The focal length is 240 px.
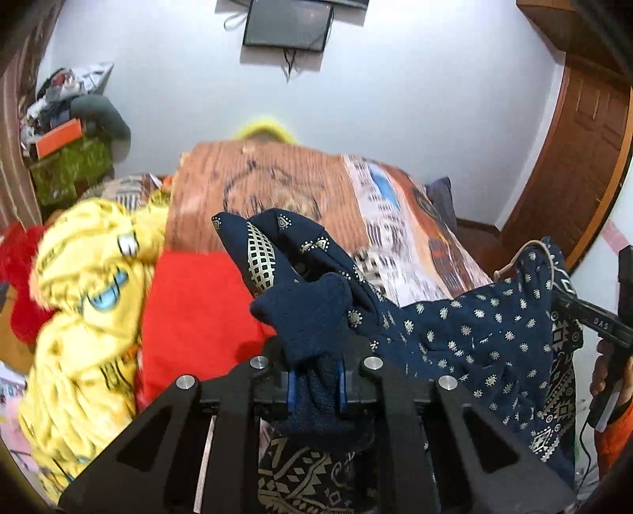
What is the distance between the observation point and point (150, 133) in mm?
993

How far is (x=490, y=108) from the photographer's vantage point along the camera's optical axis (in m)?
1.087

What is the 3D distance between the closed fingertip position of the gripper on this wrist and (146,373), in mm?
240

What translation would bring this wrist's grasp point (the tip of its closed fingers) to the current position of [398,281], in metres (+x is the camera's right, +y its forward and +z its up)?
(0.130, 0.238, -0.004)

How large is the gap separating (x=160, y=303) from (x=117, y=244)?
118 millimetres

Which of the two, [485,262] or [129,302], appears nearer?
[129,302]

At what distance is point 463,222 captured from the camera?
5.776 feet

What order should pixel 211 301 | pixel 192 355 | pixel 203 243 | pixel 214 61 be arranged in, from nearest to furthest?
pixel 192 355, pixel 211 301, pixel 203 243, pixel 214 61

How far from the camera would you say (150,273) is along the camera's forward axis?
12.98 inches

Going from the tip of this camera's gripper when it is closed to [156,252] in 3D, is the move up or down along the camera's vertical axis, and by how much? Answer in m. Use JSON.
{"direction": "up", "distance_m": 0.042}

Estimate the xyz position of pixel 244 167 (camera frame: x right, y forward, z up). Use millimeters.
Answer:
(-154, 478, 191)

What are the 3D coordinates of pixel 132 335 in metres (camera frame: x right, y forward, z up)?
(-0.241, 0.239, -0.104)

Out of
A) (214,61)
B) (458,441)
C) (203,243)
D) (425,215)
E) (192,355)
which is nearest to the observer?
(458,441)

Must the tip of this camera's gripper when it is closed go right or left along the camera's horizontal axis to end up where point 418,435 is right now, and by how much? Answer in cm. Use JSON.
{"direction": "right", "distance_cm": 2.6}

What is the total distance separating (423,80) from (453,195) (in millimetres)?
897

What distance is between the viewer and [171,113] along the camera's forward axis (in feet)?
3.141

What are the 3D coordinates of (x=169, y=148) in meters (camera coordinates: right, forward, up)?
(-0.826, 1.091, 0.609)

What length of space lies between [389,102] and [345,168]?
0.821 m

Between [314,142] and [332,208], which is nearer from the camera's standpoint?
[332,208]

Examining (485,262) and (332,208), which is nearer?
(332,208)

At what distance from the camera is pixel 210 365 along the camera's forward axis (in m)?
0.244

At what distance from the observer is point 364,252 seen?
1.403 feet

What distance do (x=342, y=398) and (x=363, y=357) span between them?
0.020 m

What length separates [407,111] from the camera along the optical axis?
113.5 cm

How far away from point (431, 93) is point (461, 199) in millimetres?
885

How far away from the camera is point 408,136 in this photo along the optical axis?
1247 mm

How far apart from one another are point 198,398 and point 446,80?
161.8 cm
